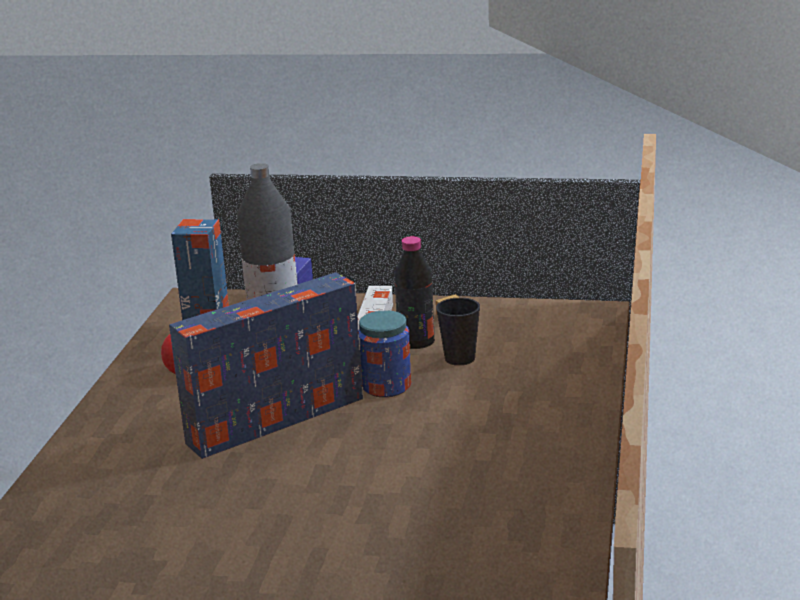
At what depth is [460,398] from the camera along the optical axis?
208.8cm

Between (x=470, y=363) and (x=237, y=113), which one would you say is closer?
(x=470, y=363)

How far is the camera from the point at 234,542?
176.7cm

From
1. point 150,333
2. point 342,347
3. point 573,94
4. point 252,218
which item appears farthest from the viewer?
point 573,94

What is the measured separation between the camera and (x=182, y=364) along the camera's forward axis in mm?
1919

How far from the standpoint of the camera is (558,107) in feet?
18.850

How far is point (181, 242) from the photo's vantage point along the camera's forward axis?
224.6cm

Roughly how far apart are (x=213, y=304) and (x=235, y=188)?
526 mm

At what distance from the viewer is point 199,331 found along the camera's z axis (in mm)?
1894

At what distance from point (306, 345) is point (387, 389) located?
6.44 inches

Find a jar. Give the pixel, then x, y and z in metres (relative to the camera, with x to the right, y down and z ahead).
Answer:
(384, 353), at (-0.024, 0.082, 2.064)

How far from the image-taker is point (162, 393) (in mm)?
2153

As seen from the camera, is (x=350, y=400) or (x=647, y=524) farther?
(x=647, y=524)

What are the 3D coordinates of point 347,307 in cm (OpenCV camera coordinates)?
(-7.9, 1.1, 202.5)

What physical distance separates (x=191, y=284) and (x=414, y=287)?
383 millimetres

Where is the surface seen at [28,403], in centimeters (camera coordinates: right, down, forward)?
(-98.4, 27.4, 356.9)

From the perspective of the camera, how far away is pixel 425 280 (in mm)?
2205

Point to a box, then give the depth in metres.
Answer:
(199,266), 2.259 metres

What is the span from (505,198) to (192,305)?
700 millimetres
